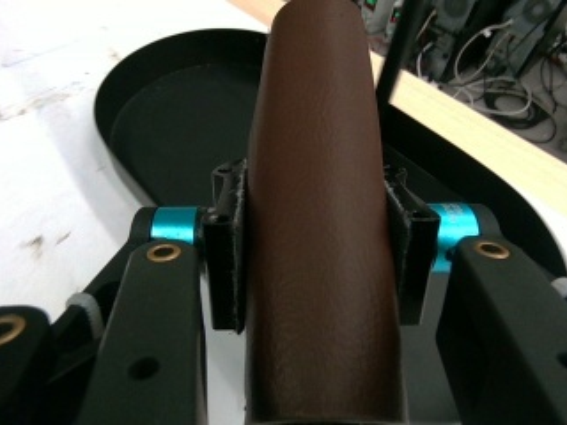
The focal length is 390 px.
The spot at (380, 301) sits 79 mm from the camera.
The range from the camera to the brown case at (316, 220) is 83 mm.
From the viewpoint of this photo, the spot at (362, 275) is 79 mm away.
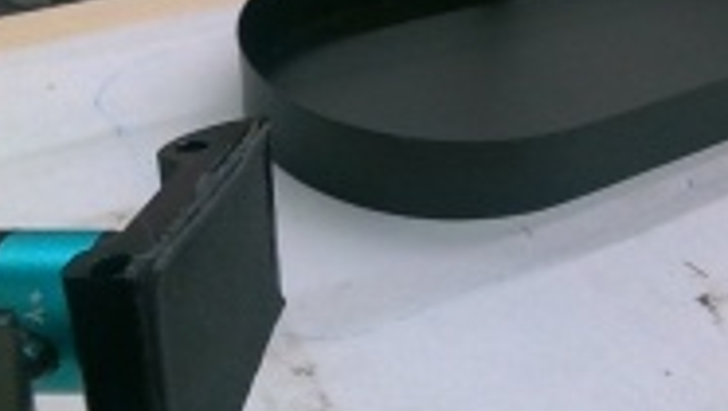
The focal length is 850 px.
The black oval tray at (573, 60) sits 347 mm from the camera.
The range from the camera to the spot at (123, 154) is 298 mm.
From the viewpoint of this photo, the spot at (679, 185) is 280 mm away.
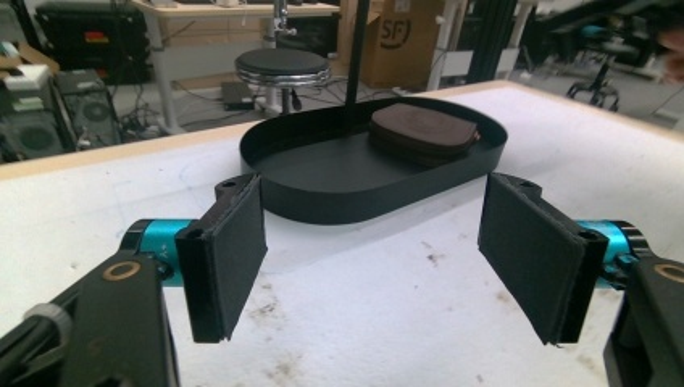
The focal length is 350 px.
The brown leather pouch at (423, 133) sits 360 mm from the camera.
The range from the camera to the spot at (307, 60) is 1171 mm.
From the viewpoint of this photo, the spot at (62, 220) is 251 mm away.
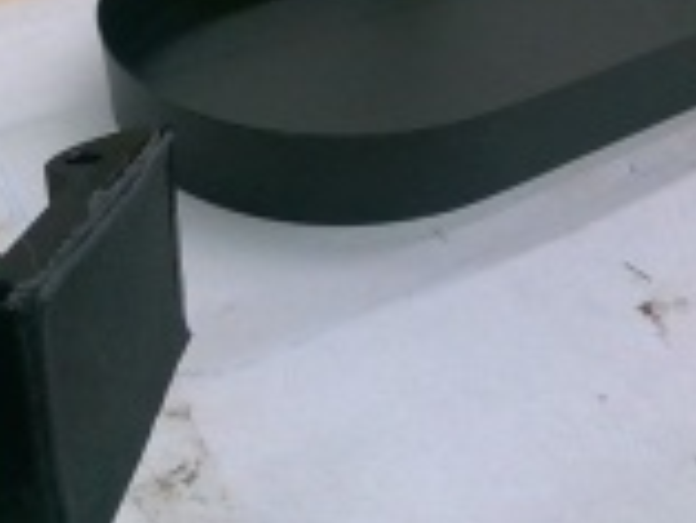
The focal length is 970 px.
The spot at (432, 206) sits 262 mm from the camera.
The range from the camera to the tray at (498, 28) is 338 mm.
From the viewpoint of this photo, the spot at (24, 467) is 77 mm away.
